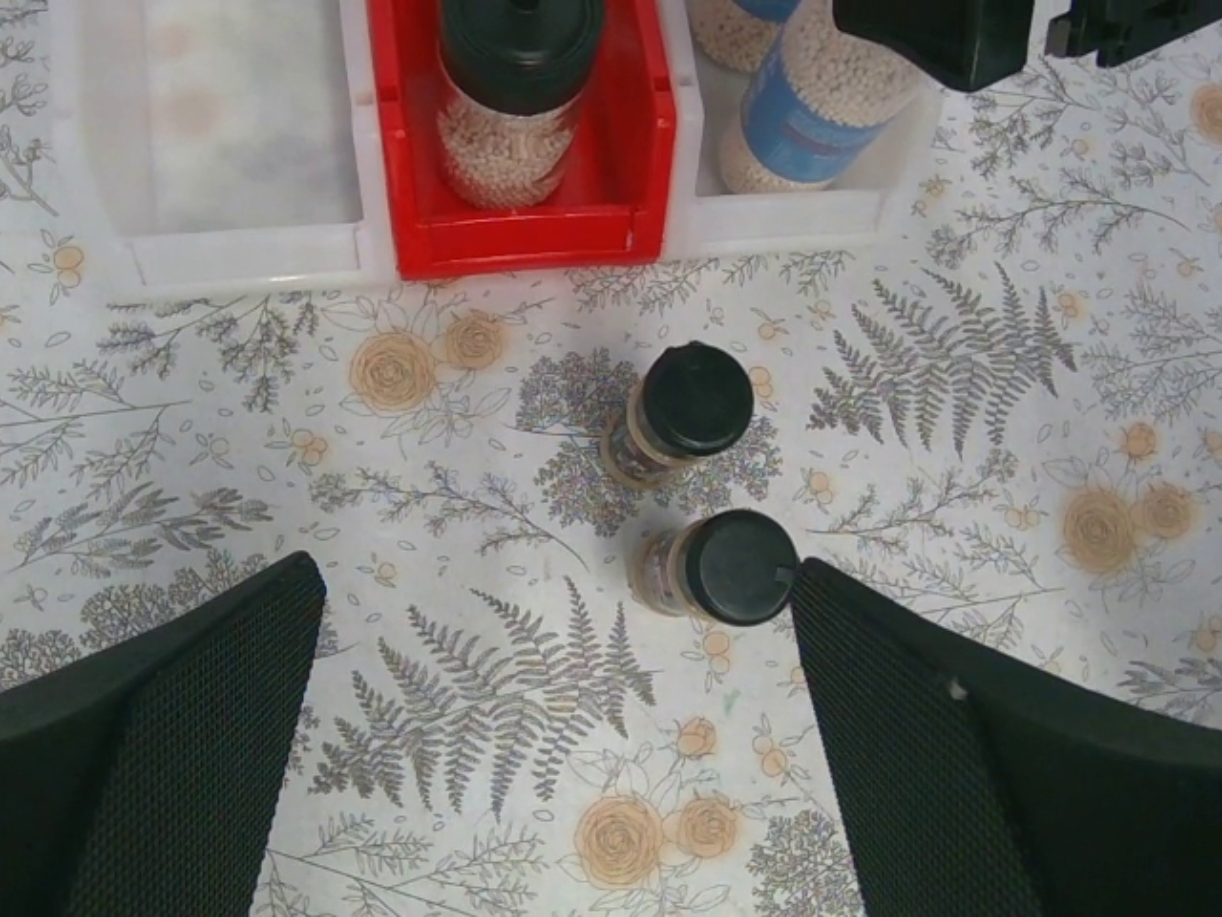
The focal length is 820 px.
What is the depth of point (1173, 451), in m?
0.435
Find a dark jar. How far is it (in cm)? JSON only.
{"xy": [716, 568], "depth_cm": 28.4}
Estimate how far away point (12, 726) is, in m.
0.074
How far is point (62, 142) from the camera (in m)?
0.308
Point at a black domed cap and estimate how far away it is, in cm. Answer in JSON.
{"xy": [518, 42], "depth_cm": 29.7}
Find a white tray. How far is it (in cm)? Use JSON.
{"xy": [214, 94], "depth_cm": 39.5}
